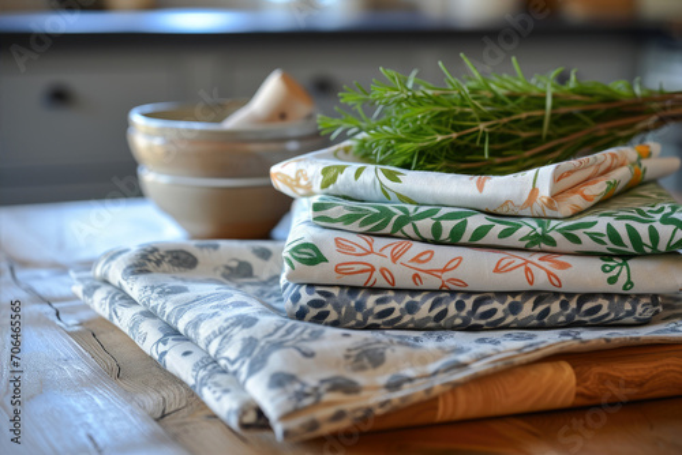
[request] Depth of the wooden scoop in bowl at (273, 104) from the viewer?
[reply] 95.8 cm
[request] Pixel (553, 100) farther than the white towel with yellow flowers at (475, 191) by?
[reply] 13.2 cm
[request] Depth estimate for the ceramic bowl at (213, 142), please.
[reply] 91.5 cm
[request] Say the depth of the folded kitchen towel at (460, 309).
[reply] 70.1 cm
